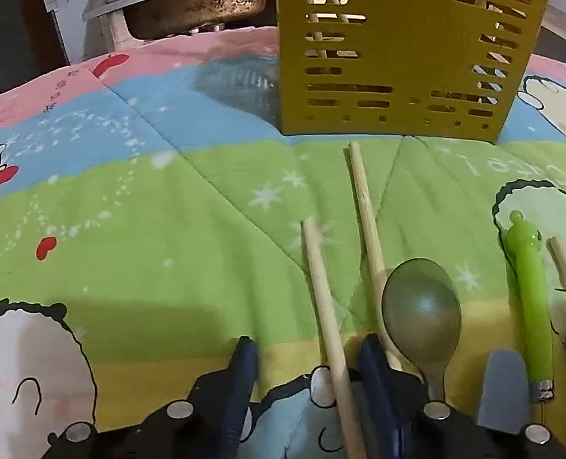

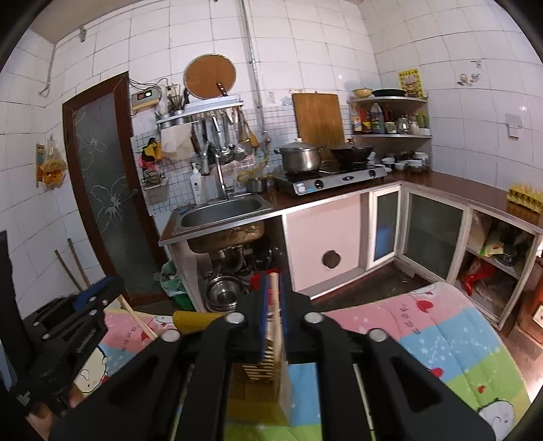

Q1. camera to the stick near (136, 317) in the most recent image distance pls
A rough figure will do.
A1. Depth: 18 centimeters.

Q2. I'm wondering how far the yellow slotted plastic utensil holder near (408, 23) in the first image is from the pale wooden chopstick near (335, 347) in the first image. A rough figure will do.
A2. Best guess: 16 centimeters.

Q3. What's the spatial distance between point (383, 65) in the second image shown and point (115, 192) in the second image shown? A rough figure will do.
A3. About 269 centimeters apart.

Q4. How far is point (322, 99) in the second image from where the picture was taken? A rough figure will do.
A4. It's roughly 147 centimeters from the lens.

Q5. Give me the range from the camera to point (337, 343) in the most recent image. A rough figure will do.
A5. 6 centimeters.

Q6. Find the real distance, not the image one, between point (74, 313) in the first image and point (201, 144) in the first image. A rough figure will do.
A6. 12 centimeters

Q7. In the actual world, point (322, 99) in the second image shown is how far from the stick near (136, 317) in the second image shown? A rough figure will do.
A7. It comes to 179 centimeters.

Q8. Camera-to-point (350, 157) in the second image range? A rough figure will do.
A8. I'd say 126 centimeters.

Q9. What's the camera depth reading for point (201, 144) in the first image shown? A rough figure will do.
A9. Estimated at 20 centimeters.

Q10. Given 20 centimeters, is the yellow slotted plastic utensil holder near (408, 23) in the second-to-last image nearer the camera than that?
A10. Yep.

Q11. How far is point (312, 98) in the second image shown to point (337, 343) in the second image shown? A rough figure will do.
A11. roughly 175 centimeters

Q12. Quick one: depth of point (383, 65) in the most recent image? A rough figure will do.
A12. Its depth is about 145 centimeters.

